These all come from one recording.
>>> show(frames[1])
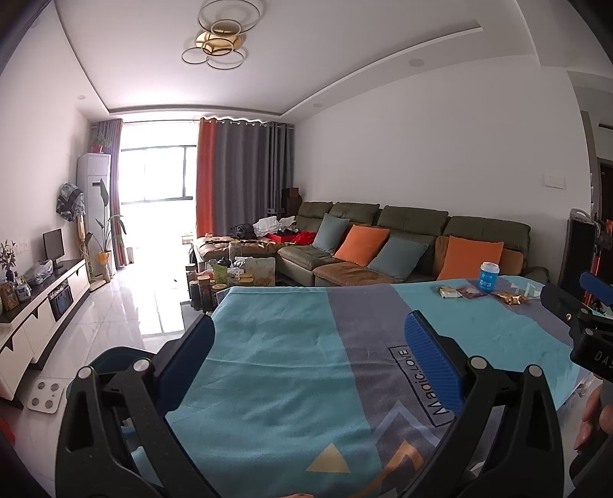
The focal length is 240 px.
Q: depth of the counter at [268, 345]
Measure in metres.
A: 0.33 metres
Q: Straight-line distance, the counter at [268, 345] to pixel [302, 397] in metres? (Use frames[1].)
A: 0.12 metres
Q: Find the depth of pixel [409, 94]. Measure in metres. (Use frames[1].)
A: 1.92 metres
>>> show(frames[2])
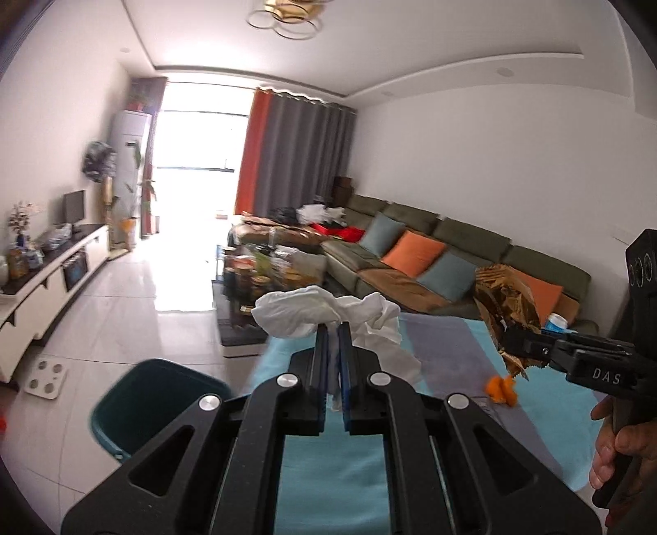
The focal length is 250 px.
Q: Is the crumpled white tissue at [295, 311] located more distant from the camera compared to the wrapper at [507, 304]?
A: no
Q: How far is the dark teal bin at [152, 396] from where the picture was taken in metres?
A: 0.30 metres
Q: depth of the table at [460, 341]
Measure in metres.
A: 0.45 metres
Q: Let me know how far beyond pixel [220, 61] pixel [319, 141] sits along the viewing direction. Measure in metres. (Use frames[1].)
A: 1.68 metres
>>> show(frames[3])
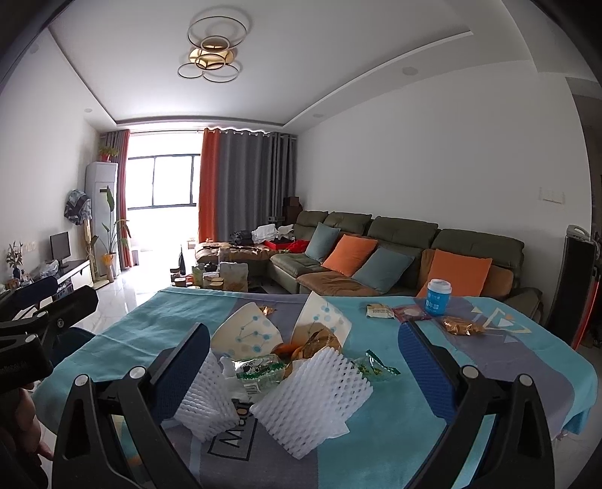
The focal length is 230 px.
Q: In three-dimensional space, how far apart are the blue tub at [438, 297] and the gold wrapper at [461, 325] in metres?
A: 0.09 metres
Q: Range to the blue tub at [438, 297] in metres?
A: 0.44 metres
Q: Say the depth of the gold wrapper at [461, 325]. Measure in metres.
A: 0.36 metres
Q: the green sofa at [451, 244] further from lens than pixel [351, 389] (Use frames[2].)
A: yes
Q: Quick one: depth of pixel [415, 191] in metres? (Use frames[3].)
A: 1.86 metres
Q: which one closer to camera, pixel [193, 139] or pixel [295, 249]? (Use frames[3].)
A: pixel [295, 249]
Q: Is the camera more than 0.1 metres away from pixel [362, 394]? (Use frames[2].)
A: no
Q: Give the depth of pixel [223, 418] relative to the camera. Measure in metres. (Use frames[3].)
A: 0.18 metres
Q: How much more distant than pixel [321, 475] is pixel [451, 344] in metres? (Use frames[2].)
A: 0.26 metres
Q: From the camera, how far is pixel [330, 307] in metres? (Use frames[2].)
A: 0.12 metres
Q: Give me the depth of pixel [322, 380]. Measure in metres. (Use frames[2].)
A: 0.08 metres
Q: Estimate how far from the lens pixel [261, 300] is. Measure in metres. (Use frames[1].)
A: 0.47 metres
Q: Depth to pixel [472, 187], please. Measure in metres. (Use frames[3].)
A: 1.34 metres
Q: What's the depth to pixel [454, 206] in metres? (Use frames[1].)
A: 1.72 metres
